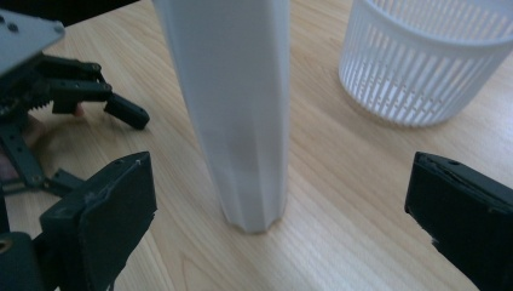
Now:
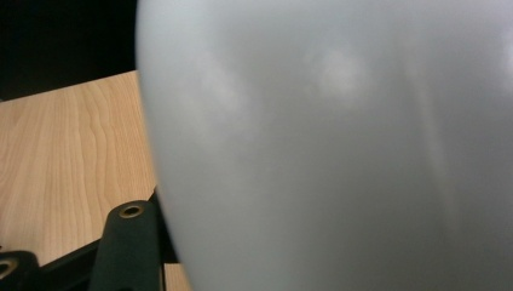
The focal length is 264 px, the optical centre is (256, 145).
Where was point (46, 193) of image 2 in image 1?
[138, 81]
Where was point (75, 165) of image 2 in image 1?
[152, 59]
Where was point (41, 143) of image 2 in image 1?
[104, 54]
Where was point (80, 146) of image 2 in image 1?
[146, 47]
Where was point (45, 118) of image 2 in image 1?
[92, 38]
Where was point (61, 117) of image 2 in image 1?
[108, 34]
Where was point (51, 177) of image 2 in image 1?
[134, 71]
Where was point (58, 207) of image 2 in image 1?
[158, 86]
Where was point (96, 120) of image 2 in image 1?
[147, 29]
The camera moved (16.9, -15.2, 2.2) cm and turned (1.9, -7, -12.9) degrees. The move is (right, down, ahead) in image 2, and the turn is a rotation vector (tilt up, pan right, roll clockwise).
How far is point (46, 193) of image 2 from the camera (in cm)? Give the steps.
Same point in image 1: (138, 81)
Lens distortion: small
With the camera's turn undone = (138, 81) rotated by (-1.9, 7, 12.9) degrees = (191, 73)
Parallax in x = 191 - 46 = 145 px
Pixels from centre = 191 - 256 = -65 px
Depth = (focal length * move right - pixels from centre * move ahead) / parallax = (264 * 16.9 - (-65) * 2.2) / 145 = (4461.6 - (-143)) / 145 = 4604.6 / 145 = 31.8 cm
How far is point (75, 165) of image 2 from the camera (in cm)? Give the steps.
Same point in image 1: (152, 59)
Lens distortion: small
With the camera's turn undone = (152, 59) rotated by (-1.9, 7, 12.9) degrees = (208, 55)
Parallax in x = 208 - 75 = 133 px
Pixels from centre = 208 - 256 = -48 px
Depth = (focal length * move right - pixels from centre * move ahead) / parallax = (264 * 16.9 - (-48) * 2.2) / 133 = (4461.6 - (-105.6)) / 133 = 4567.2 / 133 = 34.3 cm
